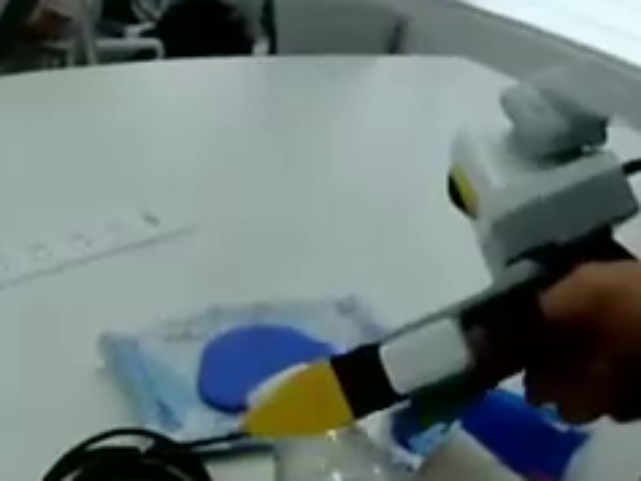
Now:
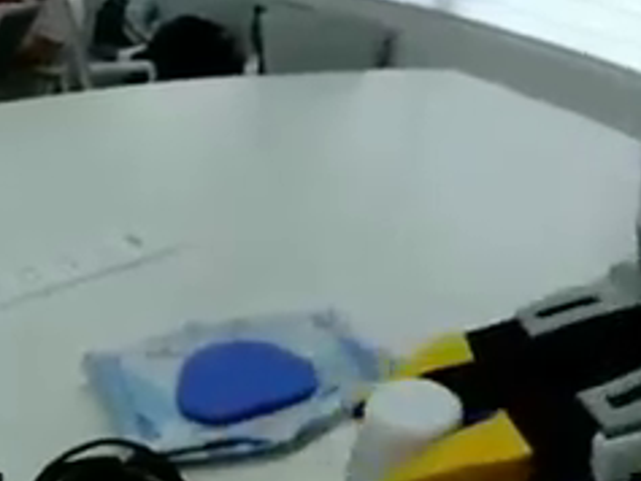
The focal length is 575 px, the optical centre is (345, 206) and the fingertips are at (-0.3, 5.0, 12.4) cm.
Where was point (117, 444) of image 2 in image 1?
[137, 434]
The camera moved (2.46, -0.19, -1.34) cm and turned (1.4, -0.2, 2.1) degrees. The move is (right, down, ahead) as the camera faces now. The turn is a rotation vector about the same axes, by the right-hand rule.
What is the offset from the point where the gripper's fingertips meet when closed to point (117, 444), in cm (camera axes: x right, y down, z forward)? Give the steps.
In image 1: (137, 434)
Lens distortion: too large to triangulate
Depth by eye ≈ 32.5 cm
Right of the camera ≈ -14.6 cm
Down from the camera ≈ 15.3 cm
From the fingertips = (right, down, depth) − fingertips = (-14.6, 15.3, 32.5) − (-0.3, 5.0, 12.4) = (-14.3, 10.3, 20.1) cm
Would closing now pinch that exact spot? no
